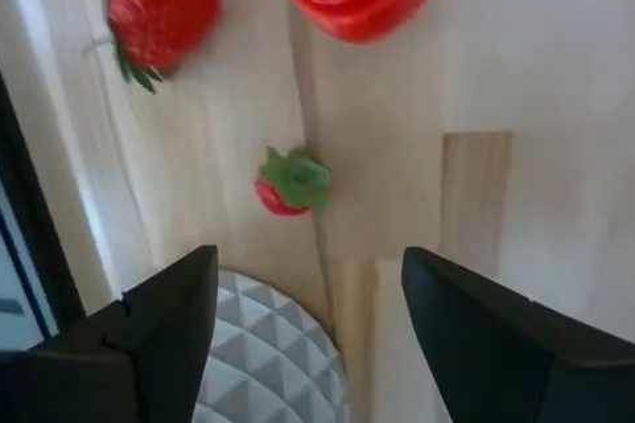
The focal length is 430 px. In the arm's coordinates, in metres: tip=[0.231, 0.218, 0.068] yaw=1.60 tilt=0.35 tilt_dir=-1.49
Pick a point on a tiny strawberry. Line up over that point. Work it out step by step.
Tiny strawberry: at (291, 184)
Going straight down, the gripper lands at: (355, 184)
Gap right in the image ≈ -0.019 m
Gap up in the image ≈ 0.005 m
Image right, in the arm's axes = (cos(yaw), sin(yaw)) = (cos(1.60), sin(1.60)) = (-0.029, 1.000)
Image up, in the arm's axes = (-sin(yaw), cos(yaw)) = (-1.000, -0.029)
Move = gap right × image right + gap up × image up = -0.019 × (-0.029, 1.000) + 0.005 × (-1.000, -0.029) = (-0.004, -0.019) m
Target = tip + move = (0.231, 0.218) + (-0.004, -0.019) = (0.227, 0.199) m
Distance to move = √((-0.004)² + (-0.019)²) = 0.019 m
Lined up before the move (within 0.02 m)? 0.019 < 0.02, so yes
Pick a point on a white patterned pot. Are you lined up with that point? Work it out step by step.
White patterned pot: at (272, 353)
Going straight down, the gripper lands at: (355, 184)
Gap right in the image ≈ -0.021 m
Gap up in the image ≈ -0.057 m
Image right, in the arm's axes = (cos(yaw), sin(yaw)) = (cos(1.60), sin(1.60)) = (-0.029, 1.000)
Image up, in the arm's axes = (-sin(yaw), cos(yaw)) = (-1.000, -0.029)
Move = gap right × image right + gap up × image up = -0.021 × (-0.029, 1.000) + (-0.057) × (-1.000, -0.029) = (0.058, -0.019) m
Target = tip + move = (0.231, 0.218) + (0.058, -0.019) = (0.289, 0.199) m
Distance to move = √(0.058² + (-0.019)²) = 0.061 m
Lined up (within 0.02 m)? 0.061 ≥ 0.02, so no
